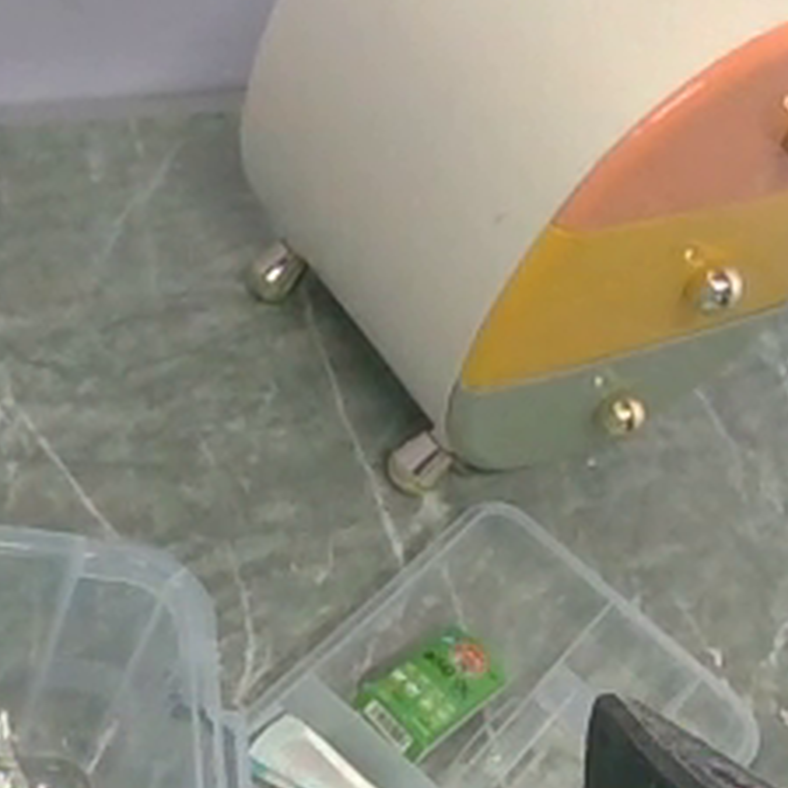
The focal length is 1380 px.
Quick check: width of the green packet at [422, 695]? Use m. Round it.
roughly 0.03m
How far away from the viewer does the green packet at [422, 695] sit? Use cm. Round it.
roughly 53cm
